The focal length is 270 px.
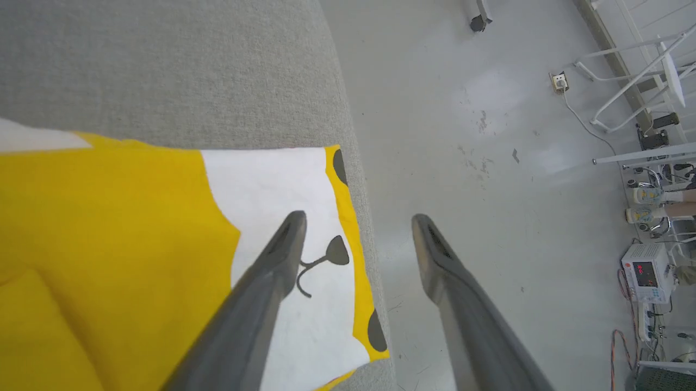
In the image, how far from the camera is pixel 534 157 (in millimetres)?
1069

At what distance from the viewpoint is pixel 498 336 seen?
0.060 metres

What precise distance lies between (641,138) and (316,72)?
2.738 m

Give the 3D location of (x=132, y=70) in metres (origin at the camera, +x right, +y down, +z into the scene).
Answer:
(-0.116, -0.067, 0.140)

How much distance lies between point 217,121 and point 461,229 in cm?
77.5

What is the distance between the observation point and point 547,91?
4.140 feet

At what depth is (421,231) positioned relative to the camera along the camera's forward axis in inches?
3.83

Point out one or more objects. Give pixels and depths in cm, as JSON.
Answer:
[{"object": "pale grey floor", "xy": [489, 135], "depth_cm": 96.1}]

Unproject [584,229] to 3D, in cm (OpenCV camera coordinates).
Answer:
(103.6, 14.9, 113.9)

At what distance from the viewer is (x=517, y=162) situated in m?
1.006

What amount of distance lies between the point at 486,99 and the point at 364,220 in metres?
1.014

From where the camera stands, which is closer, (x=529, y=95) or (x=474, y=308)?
(x=474, y=308)

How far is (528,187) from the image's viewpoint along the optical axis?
1007mm

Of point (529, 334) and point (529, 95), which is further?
point (529, 95)

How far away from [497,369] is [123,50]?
209 millimetres

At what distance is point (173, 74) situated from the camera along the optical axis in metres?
0.151

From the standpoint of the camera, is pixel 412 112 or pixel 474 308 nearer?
pixel 474 308

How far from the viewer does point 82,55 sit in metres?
0.128
